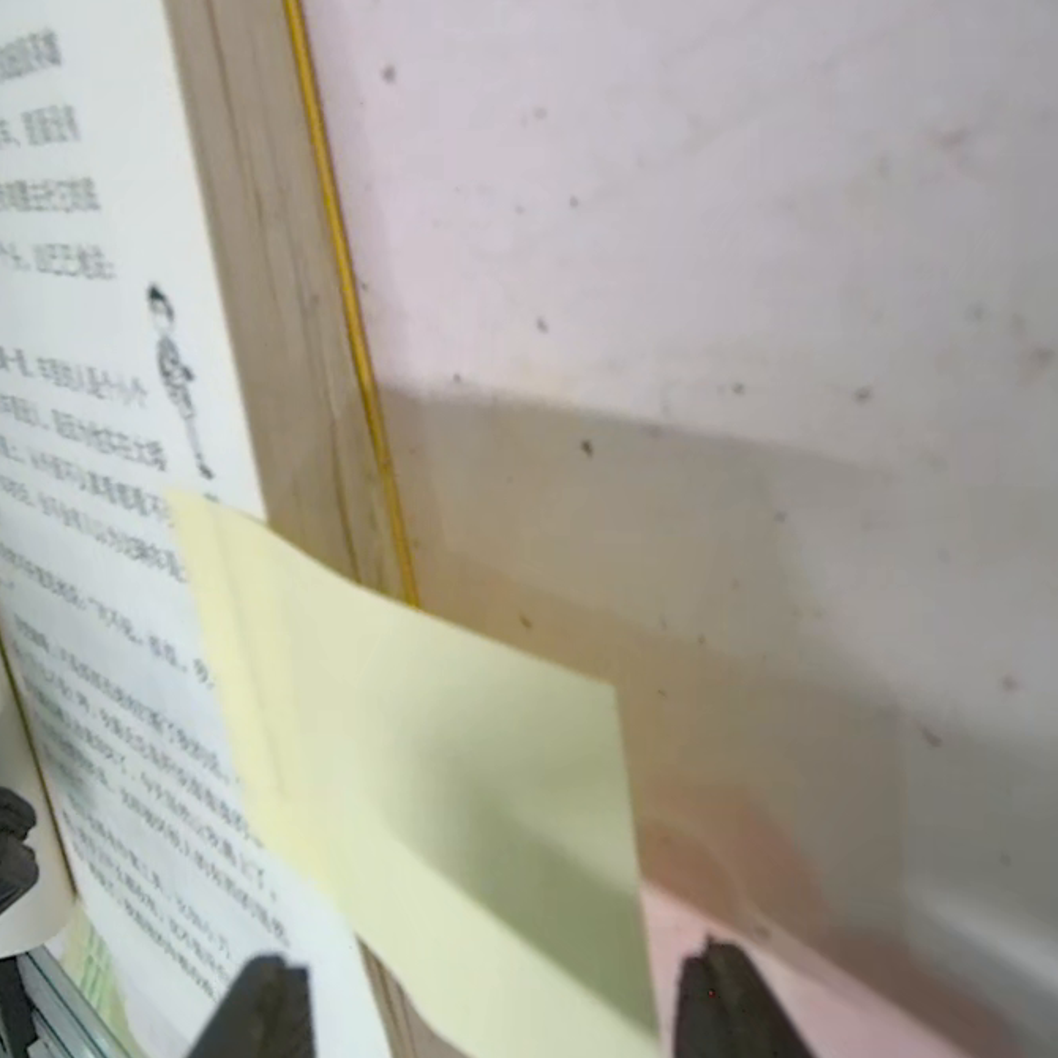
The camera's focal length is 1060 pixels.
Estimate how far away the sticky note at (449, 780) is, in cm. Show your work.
True size ≈ 7.4 cm
Edges: (187, 494), (654, 1004)
Size in the image = sqrt((654 - 187)^2 + (1004 - 494)^2) = 692 px
Depth = focal length * true size / size in the image = 1060 * 7.4 / 692 = 11.3 cm
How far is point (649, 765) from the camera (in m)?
0.109
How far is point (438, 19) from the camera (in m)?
0.098
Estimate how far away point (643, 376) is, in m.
0.094
